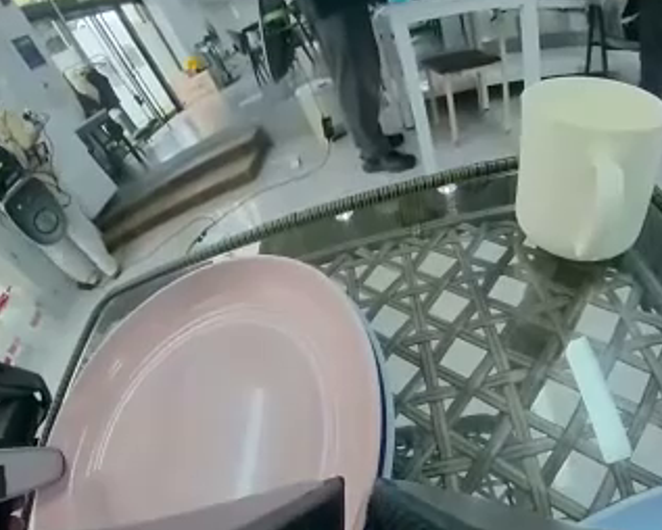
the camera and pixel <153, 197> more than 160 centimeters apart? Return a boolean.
true
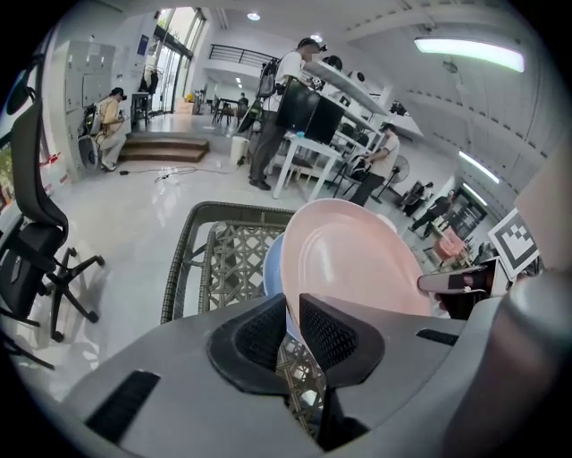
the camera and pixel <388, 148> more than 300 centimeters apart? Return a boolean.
false
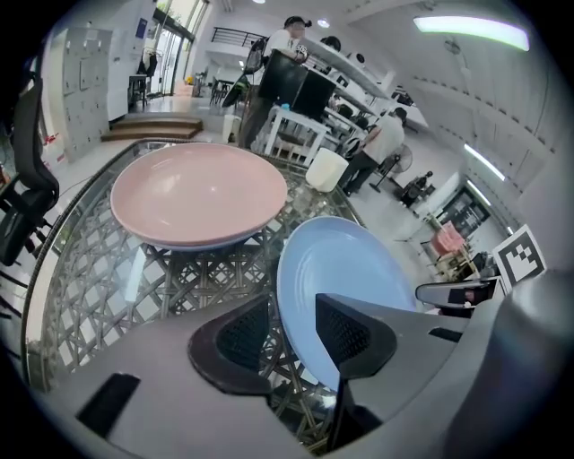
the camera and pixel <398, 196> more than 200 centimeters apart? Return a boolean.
true
